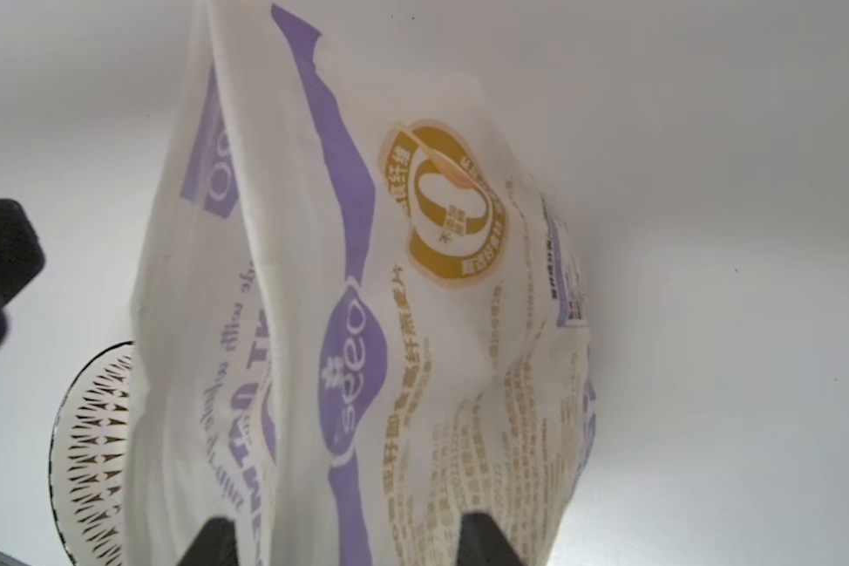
How far does the hand need to go straight ahead to be even with the white pouch?
Close to 0.028 meters.
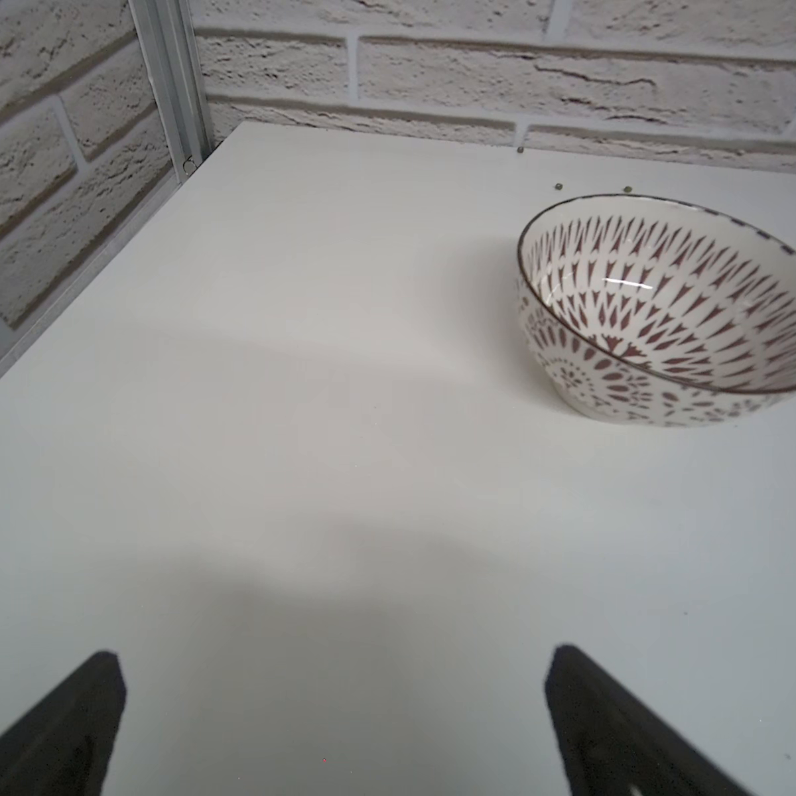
How far does the hand need to go straight ahead to be even with the round white lattice-patterned bowl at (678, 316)?
Close to 0.146 meters.
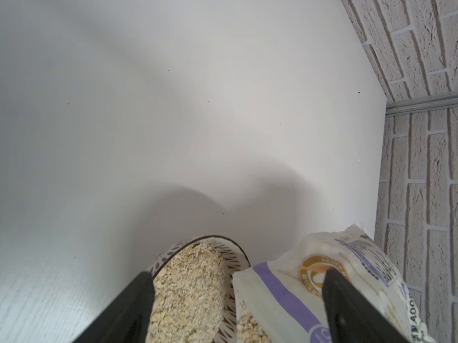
How far does the hand need to go straight ahead to be even with the round white lattice-patterned bowl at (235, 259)?
Close to 0.082 meters.
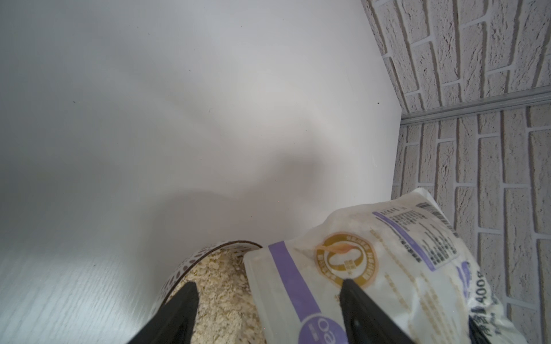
How far does the hand need to go straight ahead to be even with the crinkly white purple-trimmed plastic pouch?
Close to 0.041 meters.
